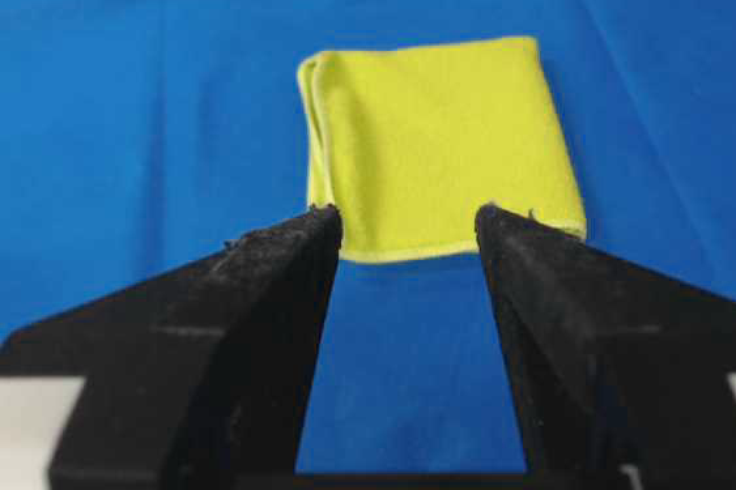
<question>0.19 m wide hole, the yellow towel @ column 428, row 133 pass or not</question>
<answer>yes</answer>
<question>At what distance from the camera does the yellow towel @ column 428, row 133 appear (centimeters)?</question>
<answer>48.0 cm</answer>
